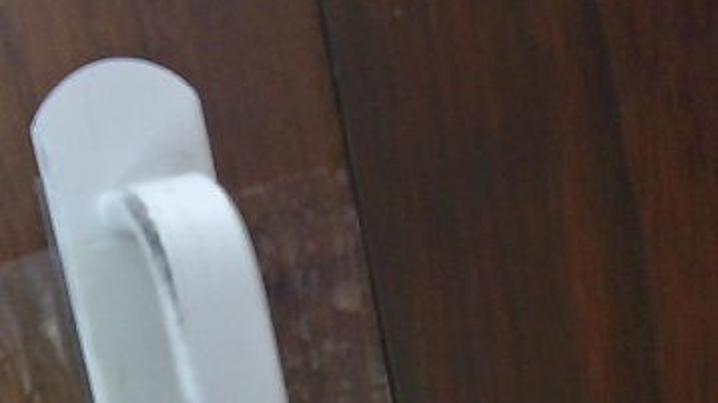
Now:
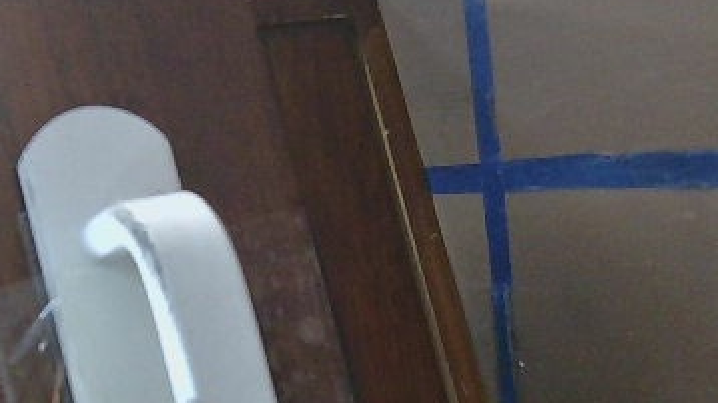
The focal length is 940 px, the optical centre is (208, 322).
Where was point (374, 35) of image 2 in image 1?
out of view
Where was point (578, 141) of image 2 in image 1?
out of view
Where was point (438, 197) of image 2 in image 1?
out of view
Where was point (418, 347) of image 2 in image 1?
out of view
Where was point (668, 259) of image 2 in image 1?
out of view
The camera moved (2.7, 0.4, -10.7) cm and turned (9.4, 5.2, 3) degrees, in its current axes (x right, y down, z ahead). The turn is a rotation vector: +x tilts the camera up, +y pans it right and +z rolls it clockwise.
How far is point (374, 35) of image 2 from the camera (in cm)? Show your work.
In image 1: out of view, so can't triangulate
Estimated depth ≈ 33.3 cm
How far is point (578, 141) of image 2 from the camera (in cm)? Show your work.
In image 1: out of view, so can't triangulate
Estimated depth ≈ 27.3 cm
